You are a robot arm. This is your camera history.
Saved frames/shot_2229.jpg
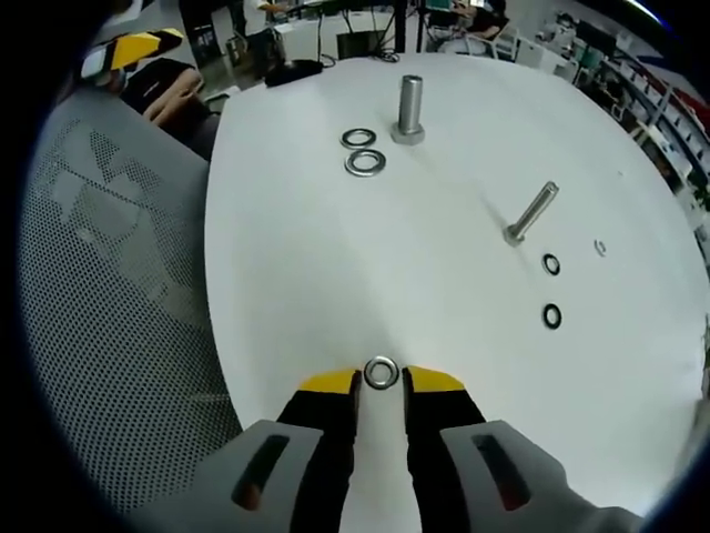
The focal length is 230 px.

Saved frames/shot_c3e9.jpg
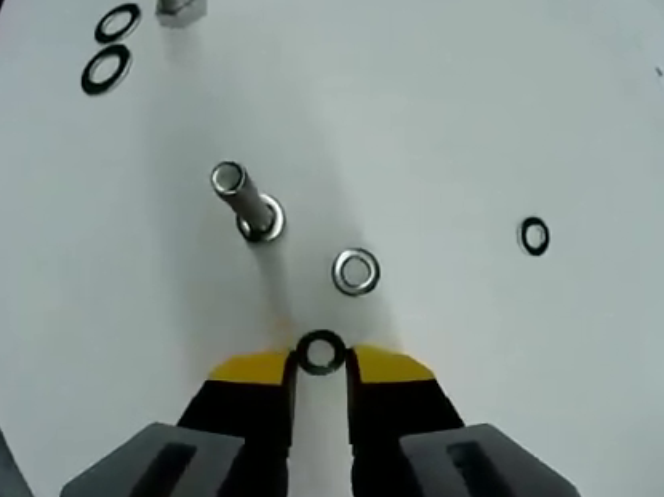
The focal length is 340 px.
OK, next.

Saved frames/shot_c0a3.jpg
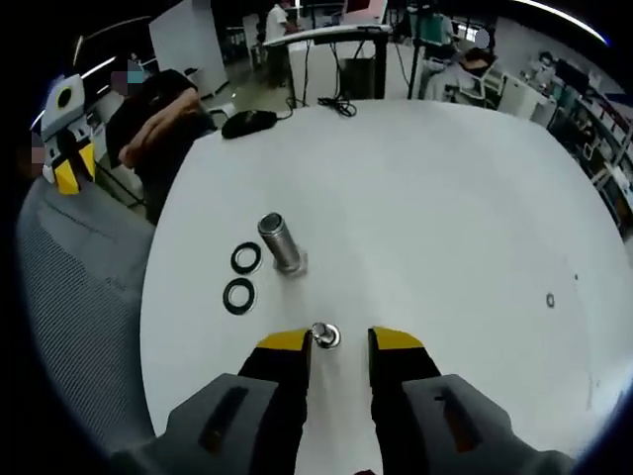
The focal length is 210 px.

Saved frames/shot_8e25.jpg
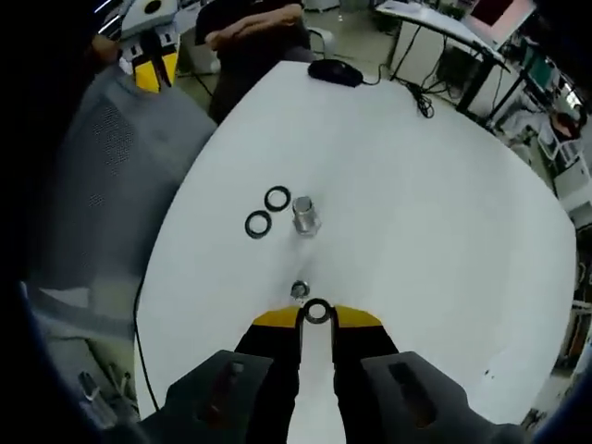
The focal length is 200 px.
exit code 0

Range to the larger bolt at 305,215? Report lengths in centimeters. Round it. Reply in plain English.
About 17 cm.

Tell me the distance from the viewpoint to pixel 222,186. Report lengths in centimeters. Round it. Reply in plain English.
Looks like 25 cm.

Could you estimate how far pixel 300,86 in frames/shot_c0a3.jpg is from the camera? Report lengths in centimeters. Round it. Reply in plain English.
158 cm or so.

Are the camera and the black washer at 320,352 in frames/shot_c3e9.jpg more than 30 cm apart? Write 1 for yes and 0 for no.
0

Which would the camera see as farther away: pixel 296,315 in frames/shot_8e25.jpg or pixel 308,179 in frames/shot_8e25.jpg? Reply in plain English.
That would be pixel 308,179 in frames/shot_8e25.jpg.

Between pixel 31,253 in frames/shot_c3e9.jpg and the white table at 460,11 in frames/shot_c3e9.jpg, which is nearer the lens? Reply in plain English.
That's pixel 31,253 in frames/shot_c3e9.jpg.

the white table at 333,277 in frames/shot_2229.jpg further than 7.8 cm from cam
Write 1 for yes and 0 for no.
1

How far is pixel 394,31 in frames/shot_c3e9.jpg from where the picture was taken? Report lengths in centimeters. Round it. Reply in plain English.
15 cm, roughly.

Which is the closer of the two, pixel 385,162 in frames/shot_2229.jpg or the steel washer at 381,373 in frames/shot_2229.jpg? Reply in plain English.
The steel washer at 381,373 in frames/shot_2229.jpg, I think.

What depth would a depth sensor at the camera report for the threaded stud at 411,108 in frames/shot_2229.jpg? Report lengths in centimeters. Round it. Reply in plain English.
The depth is 17 cm.

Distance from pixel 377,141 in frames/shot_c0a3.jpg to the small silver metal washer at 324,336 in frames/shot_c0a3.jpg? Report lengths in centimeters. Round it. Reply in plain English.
approx 28 cm

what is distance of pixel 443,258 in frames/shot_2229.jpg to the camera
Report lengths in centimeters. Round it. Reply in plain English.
About 15 cm from the camera.

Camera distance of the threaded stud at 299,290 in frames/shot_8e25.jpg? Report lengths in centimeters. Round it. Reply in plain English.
The camera is 20 cm from the threaded stud at 299,290 in frames/shot_8e25.jpg.

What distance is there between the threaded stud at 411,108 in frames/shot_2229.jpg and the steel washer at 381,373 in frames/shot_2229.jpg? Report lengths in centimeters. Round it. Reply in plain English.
I'd say 21 cm.

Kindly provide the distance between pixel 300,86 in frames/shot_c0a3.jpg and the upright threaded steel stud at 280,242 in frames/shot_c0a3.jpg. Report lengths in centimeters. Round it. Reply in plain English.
About 203 cm, straight-line.

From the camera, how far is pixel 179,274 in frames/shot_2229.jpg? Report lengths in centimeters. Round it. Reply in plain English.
Close to 15 cm.

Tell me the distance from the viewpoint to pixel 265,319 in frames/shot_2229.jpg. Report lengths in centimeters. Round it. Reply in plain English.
It's about 14 cm away.

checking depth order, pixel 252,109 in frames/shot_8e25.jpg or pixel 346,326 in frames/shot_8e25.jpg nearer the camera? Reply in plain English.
Pixel 346,326 in frames/shot_8e25.jpg is closest.

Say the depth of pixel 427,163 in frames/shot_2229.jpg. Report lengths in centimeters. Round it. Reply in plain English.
Roughly 19 cm from the viewpoint.

